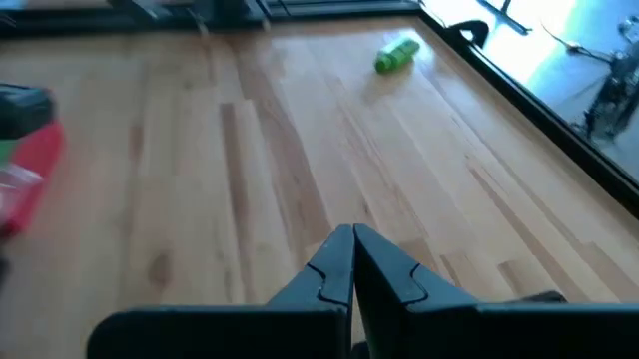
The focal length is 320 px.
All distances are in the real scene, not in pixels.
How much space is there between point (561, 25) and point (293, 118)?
3459mm

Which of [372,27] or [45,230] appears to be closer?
[45,230]

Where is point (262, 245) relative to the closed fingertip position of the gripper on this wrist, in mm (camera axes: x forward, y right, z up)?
(182, -68, -42)

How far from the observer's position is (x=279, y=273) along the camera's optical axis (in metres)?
0.28

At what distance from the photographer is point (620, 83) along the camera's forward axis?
1.44 m

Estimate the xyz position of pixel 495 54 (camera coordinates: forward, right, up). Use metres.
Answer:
(2.433, 1.286, 0.947)

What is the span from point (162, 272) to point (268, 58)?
36.1cm

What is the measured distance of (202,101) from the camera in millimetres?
424

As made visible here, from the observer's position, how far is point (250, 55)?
20.02 inches

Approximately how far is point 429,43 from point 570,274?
0.44 m

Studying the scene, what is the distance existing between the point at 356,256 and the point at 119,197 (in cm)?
31.0

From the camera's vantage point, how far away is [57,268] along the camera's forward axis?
0.863 ft

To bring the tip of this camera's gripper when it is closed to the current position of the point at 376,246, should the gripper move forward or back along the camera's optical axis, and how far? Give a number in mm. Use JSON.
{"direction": "back", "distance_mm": 24}

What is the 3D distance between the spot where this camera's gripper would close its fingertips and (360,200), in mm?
226

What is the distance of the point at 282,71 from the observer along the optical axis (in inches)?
19.01

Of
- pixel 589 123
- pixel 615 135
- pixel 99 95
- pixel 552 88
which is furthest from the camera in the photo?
pixel 552 88

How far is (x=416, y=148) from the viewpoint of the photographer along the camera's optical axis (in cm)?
39.3

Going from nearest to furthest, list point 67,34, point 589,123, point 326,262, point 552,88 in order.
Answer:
point 326,262, point 67,34, point 589,123, point 552,88

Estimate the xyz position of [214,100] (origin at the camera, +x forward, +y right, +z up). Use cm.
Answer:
(42.5, -14.7, 10.4)

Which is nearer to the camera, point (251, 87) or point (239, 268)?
point (239, 268)

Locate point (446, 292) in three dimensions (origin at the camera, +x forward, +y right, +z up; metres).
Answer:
(0.062, 0.023, -0.022)

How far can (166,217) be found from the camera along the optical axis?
303 millimetres

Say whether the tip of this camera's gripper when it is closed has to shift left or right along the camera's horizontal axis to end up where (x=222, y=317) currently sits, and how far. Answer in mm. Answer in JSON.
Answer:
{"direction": "left", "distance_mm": 22}

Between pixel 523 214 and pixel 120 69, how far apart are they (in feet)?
1.81

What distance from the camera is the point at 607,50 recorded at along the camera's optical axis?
255.8cm

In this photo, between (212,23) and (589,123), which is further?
(589,123)

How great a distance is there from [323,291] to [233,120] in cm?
37.2
